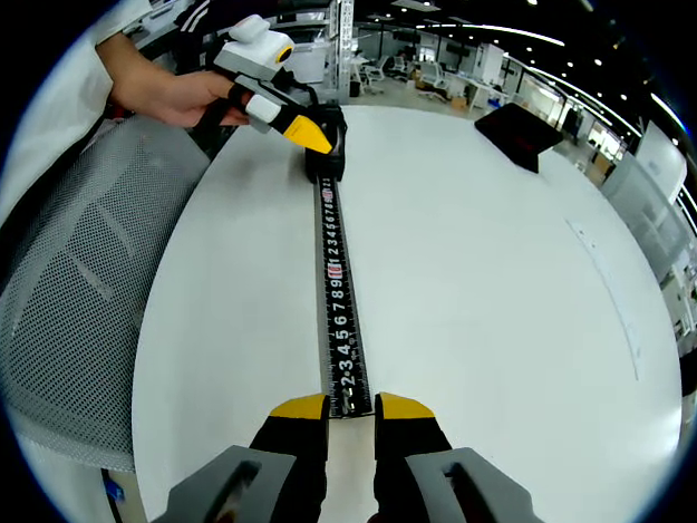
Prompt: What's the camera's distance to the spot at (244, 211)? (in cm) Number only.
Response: 24.0

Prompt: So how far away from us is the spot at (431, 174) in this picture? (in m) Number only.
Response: 0.292

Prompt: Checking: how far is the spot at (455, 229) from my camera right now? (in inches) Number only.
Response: 8.9

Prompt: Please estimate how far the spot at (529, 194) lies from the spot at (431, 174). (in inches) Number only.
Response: 7.1

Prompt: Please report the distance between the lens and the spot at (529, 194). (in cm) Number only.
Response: 28.9

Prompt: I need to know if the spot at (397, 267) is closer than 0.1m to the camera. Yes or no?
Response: no

